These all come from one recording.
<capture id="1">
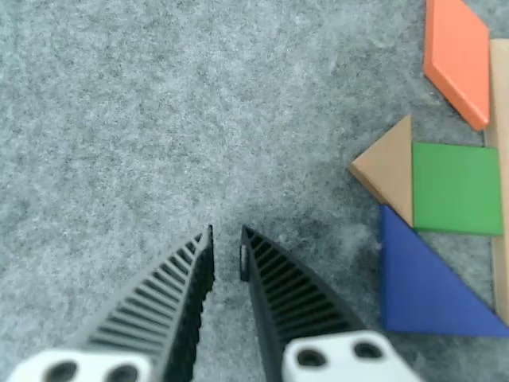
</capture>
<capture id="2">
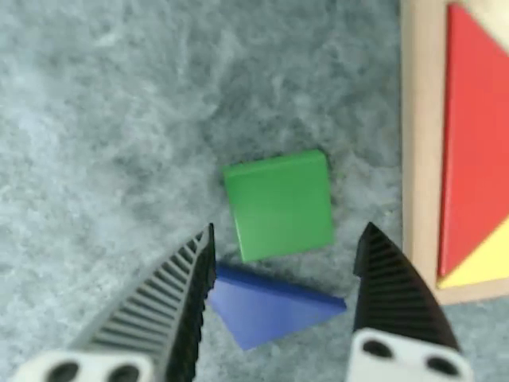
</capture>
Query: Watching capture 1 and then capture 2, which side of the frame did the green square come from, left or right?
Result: Right
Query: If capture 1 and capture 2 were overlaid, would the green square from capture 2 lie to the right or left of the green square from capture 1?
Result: Left
